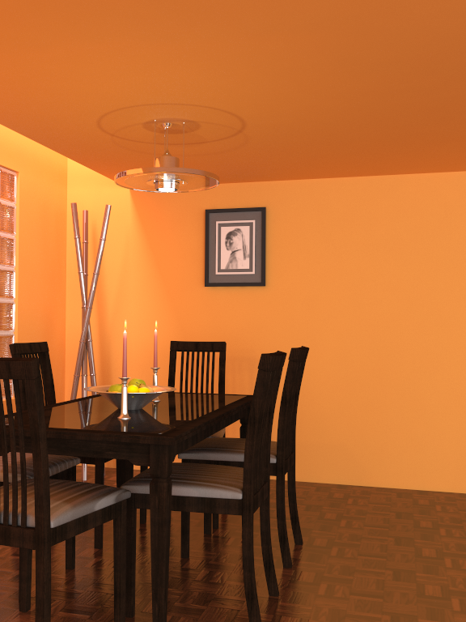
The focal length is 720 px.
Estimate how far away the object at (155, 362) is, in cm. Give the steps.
Endpoints: (154, 330), (157, 402)
Actual span ≈ 29.2 cm
Span in the image = √((157 − 154)² + (402 − 330)²) = 72 px
Distance from the camera = focal length × actual span / span in the image = 720 × 29.2 / 72 = 292.0 cm
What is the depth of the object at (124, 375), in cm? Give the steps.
Endpoints: (124, 321), (124, 420)
Actual span ≈ 32.3 cm
Span in the image = 420 − 321 = 99 px
Distance from the camera = focal length × actual span / span in the image = 720 × 32.3 / 99 = 234.9 cm
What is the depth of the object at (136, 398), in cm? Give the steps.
Endpoints: (87, 389), (175, 390)
Actual span ≈ 32.2 cm
Span in the image = √((175 − 87)² + (390 − 389)²) = 88 px
Distance from the camera = focal length × actual span / span in the image = 720 × 32.2 / 88 = 263.5 cm
